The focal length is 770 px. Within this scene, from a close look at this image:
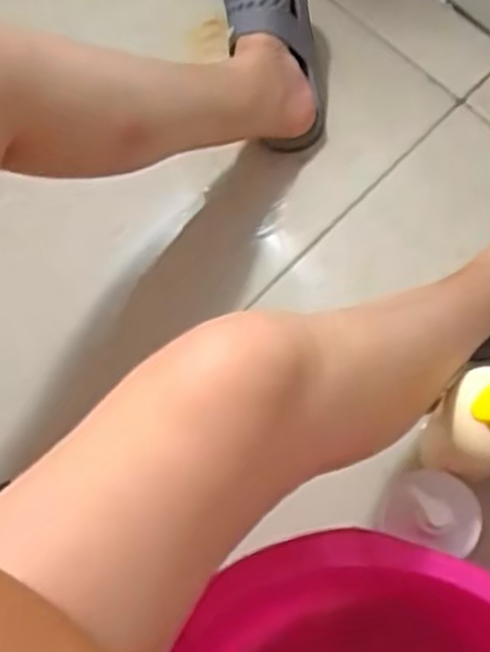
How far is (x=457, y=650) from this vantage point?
0.714m

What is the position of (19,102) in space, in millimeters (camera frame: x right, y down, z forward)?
(-160, -162, 578)

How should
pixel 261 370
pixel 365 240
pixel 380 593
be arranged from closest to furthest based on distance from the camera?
pixel 261 370, pixel 380 593, pixel 365 240

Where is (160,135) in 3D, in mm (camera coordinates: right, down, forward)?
(-74, -171, 699)

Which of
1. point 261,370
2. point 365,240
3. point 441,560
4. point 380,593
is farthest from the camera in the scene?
point 365,240

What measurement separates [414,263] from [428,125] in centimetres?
16.7

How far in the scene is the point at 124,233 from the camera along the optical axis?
0.923 meters

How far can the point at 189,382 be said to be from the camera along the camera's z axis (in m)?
0.422

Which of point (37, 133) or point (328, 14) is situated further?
point (328, 14)

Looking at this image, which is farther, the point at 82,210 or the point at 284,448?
the point at 82,210

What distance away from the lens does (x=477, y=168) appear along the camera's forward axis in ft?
2.946

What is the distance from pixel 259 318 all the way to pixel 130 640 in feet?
0.592

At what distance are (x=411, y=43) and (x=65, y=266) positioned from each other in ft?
1.672

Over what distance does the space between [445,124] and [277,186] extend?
8.47 inches

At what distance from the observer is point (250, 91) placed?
78.5 centimetres

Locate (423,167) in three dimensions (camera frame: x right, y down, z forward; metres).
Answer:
(0.213, -0.190, 0.891)

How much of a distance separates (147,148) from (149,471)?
0.376 m

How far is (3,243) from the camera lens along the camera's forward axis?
915 millimetres

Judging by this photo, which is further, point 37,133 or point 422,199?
point 422,199

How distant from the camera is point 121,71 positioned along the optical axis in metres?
0.658

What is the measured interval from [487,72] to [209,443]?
0.715 meters

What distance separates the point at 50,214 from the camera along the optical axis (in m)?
0.907

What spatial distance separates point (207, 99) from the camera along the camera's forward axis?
742mm
